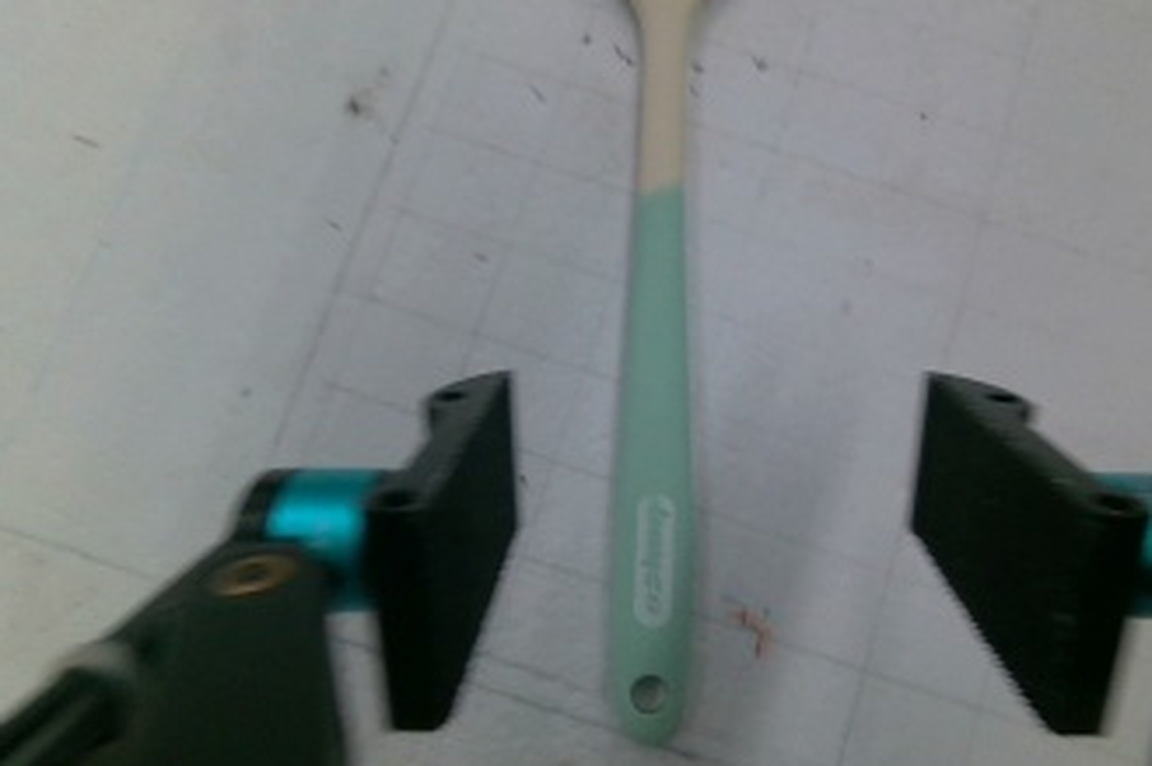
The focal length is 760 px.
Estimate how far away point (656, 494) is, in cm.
15.0
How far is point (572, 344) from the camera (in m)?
0.157
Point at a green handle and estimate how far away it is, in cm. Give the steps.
Position in the image: (653, 494)
Edge pixels: (651, 194), (651, 743)
Apparent size = 743 - 194 = 549 px
True size: about 11.0 cm
Distance = focal length * true size / apparent size = 760 * 11.0 / 549 = 15.2 cm
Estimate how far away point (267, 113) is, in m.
0.163
